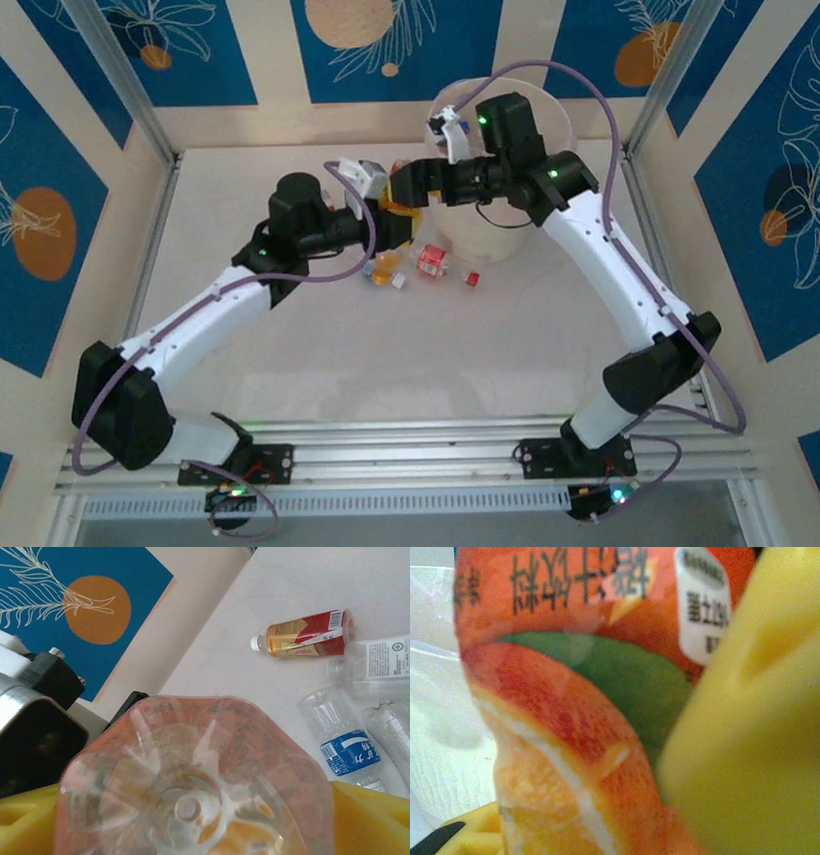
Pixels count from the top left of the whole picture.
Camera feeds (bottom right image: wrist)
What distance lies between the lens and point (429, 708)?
0.622ft

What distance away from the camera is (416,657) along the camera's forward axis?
0.163m

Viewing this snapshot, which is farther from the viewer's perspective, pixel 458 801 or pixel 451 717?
pixel 458 801

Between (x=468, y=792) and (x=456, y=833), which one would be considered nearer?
(x=456, y=833)

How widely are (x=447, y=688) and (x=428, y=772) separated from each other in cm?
13.2

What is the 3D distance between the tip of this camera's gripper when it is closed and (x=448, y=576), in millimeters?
372

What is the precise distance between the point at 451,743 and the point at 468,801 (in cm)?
10.0

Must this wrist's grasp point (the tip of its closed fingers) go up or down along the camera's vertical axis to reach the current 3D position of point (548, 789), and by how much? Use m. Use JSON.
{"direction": "up", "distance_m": 0.018}

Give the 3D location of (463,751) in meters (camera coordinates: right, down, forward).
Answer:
(-0.134, 0.044, 0.220)

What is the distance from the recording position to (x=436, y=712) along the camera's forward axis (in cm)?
19.0

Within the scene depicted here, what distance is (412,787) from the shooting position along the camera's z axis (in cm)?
29.2

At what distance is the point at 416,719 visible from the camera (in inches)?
7.97

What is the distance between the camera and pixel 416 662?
0.539ft

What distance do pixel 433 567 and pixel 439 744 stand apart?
232 millimetres

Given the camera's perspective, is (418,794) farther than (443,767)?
Yes

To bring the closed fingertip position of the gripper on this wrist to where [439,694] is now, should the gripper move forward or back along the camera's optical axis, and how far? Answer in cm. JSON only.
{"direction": "forward", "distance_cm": 8.4}

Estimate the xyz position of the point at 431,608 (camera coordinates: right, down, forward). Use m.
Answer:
(-0.231, -0.115, 0.314)

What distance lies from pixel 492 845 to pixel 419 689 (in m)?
0.169

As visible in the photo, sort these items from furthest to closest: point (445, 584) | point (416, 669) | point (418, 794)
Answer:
point (445, 584), point (418, 794), point (416, 669)

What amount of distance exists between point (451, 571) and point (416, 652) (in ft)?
0.748

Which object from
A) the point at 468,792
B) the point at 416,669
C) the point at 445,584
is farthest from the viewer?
the point at 445,584

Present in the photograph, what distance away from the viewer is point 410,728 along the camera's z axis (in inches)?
8.34

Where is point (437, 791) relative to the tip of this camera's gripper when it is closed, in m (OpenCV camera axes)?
(-0.195, 0.063, 0.177)

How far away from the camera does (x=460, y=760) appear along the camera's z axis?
0.230 m

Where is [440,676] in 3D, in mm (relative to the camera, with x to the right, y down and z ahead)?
(-118, -16, 168)

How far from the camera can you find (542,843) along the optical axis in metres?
0.054
